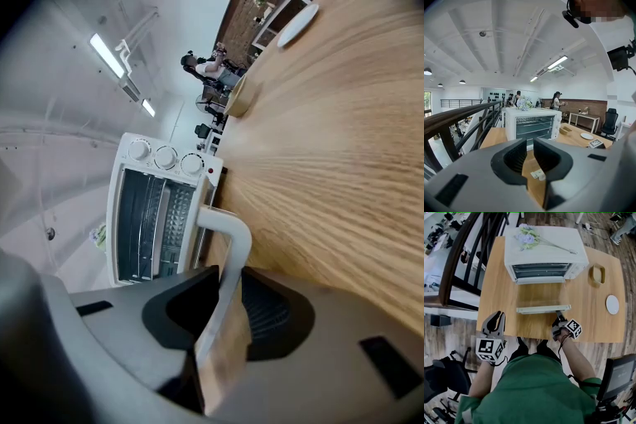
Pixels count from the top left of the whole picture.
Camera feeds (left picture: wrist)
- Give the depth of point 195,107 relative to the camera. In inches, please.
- 186.2 in
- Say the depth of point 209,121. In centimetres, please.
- 514.8 cm
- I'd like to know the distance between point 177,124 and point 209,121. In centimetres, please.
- 146.9 cm
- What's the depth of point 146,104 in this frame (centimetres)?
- 304.7 cm
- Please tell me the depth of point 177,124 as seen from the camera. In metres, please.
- 4.940 m
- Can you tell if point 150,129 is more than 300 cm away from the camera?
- yep
